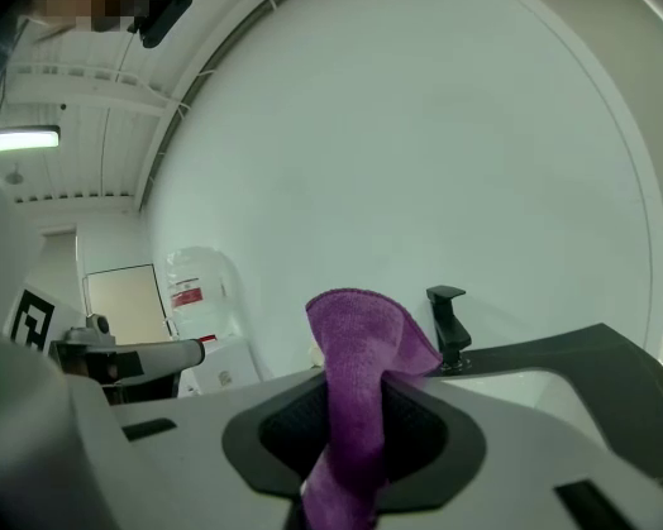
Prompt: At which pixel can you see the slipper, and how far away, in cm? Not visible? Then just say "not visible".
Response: not visible

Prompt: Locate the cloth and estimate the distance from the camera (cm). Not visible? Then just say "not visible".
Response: 352,388, 8.0 cm

